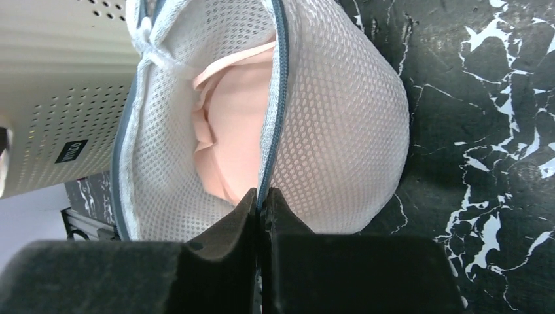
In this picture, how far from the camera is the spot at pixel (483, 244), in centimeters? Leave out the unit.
18.5
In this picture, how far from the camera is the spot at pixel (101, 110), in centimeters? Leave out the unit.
27.3
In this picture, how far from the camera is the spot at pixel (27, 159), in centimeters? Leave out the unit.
28.1
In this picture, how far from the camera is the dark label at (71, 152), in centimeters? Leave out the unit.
31.9
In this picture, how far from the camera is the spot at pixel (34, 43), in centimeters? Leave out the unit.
19.0
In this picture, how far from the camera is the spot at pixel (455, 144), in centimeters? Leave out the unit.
18.2
